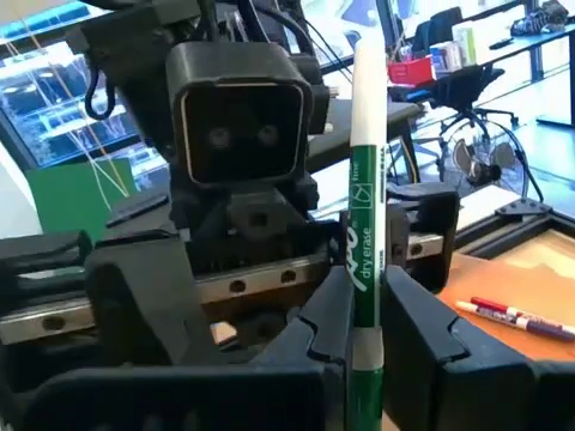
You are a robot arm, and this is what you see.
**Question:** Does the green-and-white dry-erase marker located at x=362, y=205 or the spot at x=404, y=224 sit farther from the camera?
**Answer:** The spot at x=404, y=224, it's more distant.

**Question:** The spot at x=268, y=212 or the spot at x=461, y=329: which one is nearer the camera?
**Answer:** The spot at x=461, y=329 is closest.

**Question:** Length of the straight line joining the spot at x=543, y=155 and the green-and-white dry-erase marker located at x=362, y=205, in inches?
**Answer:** Around 123.2 inches, point to point.

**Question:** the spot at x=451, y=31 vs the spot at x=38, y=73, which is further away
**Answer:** The spot at x=38, y=73.

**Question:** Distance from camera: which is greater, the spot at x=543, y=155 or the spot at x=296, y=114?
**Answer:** The more distant is the spot at x=543, y=155.

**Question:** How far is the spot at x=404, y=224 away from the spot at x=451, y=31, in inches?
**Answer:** Around 98.6 inches, point to point.

